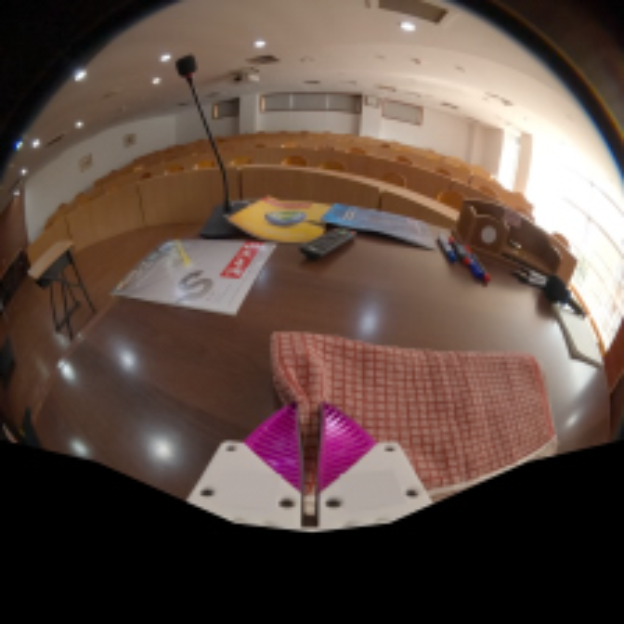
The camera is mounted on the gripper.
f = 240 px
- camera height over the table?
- 0.216 m.
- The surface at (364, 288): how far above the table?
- 0.000 m.
